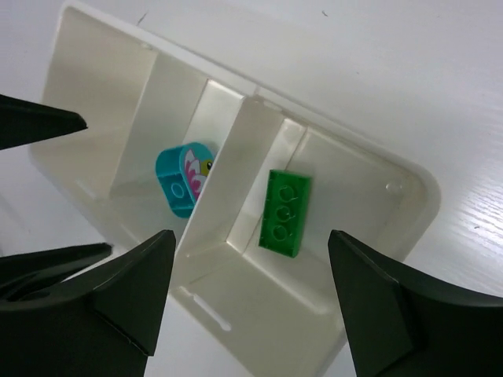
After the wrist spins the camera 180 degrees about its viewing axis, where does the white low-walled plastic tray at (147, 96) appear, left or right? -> right
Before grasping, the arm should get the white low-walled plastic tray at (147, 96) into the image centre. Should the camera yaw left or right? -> left
